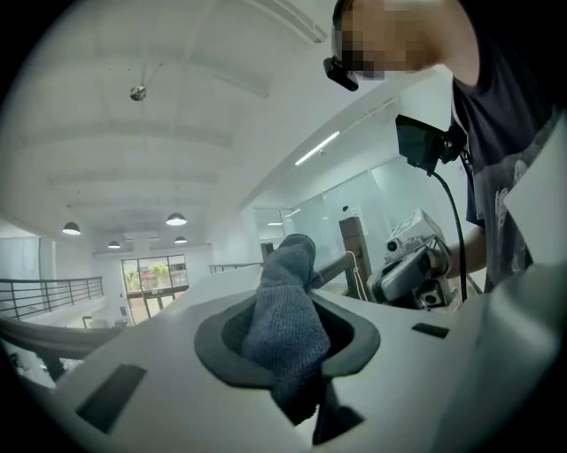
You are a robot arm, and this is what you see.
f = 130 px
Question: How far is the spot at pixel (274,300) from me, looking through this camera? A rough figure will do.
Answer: 76 mm

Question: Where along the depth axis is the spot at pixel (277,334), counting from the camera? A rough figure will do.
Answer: 62 mm

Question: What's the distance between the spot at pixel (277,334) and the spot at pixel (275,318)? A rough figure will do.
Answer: 9 mm

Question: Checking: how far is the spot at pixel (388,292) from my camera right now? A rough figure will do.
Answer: 110 mm

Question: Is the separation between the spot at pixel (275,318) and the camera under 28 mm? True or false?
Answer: false

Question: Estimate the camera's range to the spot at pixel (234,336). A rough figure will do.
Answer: 61 mm

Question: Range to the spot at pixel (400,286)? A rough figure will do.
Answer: 106 mm

